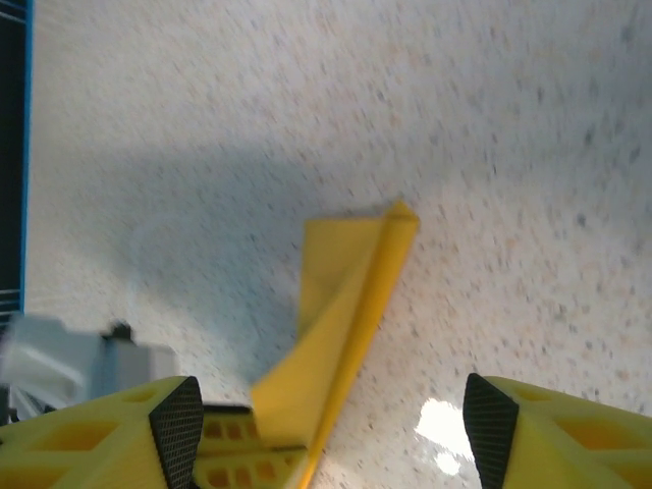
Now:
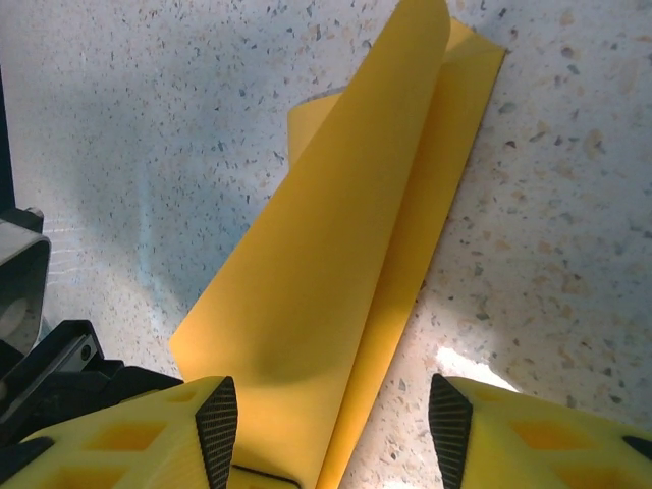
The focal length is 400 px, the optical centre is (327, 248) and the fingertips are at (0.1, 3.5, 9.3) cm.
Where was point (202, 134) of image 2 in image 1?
[237, 229]
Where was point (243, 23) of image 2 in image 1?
[272, 166]
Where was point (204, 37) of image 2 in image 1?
[241, 167]
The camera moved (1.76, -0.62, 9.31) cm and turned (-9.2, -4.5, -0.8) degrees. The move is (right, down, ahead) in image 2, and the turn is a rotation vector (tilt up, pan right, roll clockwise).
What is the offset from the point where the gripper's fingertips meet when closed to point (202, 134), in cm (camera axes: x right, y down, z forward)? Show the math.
Match in image 1: (237, 229)
Lens distortion: small
Corrected for the turn = (237, 229) rotated by (9.2, 4.5, 0.8) degrees = (269, 163)
Parallax in x = 269 - 202 = 67 px
Pixels from centre = 269 - 327 = -58 px
Depth = (focal length * move right - pixels from centre * move ahead) / parallax = (400 * 1.76 - (-58) * 9.31) / 67 = (704 - (-539.98)) / 67 = 1243.98 / 67 = 18.6 cm
Right of the camera = (x - centre x) * depth / focal length = (202 - 327) * 18.6 / 400 = -5.8 cm
Down from the camera = (y - centre y) * depth / focal length = (134 - 248) * 18.6 / 400 = -5.3 cm
From the fingertips = (right, down, depth) - fingertips = (-5.8, -5.3, 18.6) - (0.1, 3.5, 9.3) = (-5.9, -8.8, 9.3) cm
If I closed now, would that point be between the fingertips? no
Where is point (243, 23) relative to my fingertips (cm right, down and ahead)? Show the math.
Match in image 1: (272, 166)
Lens distortion: small
Corrected for the turn = (272, 166) rotated by (9.2, 4.5, 0.8) degrees = (304, 96)
Parallax in y = 96 - 23 = 73 px
Pixels from centre = 96 - 248 = -152 px
Depth = (focal length * move down - pixels from centre * move ahead) / parallax = (400 * (-0.62) - (-152) * 9.31) / 73 = (-248 - (-1415.12)) / 73 = 1167.12 / 73 = 16.0 cm
Right of the camera = (x - centre x) * depth / focal length = (243 - 327) * 16.0 / 400 = -3.4 cm
Down from the camera = (y - centre y) * depth / focal length = (23 - 248) * 16.0 / 400 = -9.0 cm
From the fingertips = (right, down, depth) - fingertips = (-3.4, -9.0, 16.0) - (0.1, 3.5, 9.3) = (-3.5, -12.5, 6.7) cm
If I closed now, would that point be between the fingertips? no
